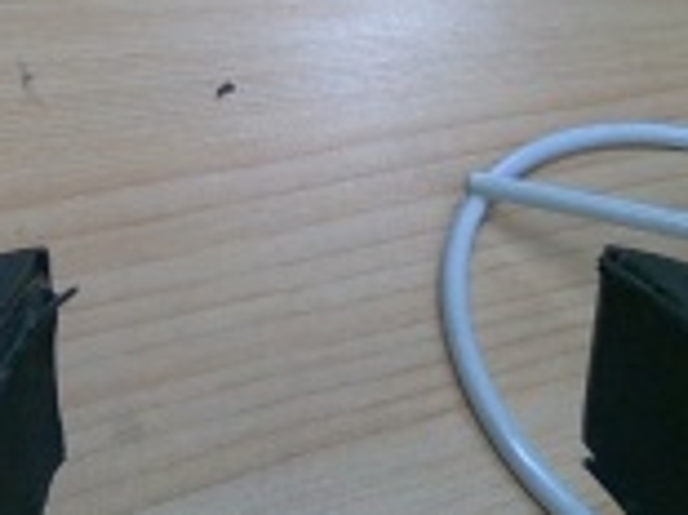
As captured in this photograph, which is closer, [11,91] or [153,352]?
[153,352]

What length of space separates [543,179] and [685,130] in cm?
4.7

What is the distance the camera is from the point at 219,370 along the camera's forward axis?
0.610 ft

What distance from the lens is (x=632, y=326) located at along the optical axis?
0.316 ft

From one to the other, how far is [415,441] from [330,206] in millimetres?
61

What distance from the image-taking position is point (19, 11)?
0.244m

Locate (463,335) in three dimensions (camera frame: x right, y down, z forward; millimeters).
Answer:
(23, 16, 200)

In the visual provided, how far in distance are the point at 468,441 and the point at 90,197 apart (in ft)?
0.311

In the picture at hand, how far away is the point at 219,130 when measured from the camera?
23.1 cm

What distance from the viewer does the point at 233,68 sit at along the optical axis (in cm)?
24.7

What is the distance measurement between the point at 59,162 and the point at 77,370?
57 millimetres

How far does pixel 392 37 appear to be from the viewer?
0.270 meters

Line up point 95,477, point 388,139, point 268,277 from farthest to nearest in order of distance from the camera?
point 388,139 → point 268,277 → point 95,477

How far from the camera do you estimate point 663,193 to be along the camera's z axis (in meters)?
0.250

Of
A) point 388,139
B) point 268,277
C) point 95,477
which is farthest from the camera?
point 388,139

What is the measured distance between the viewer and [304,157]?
23.1cm

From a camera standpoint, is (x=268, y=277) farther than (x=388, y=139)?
No

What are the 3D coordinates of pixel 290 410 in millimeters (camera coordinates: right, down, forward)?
(-11, 29, 184)

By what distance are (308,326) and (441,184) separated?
2.26 inches

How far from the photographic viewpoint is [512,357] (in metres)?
0.205

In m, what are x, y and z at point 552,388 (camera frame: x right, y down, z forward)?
(0.041, 0.027, 0.202)

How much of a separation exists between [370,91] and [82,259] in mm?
94

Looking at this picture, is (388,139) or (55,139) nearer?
(55,139)
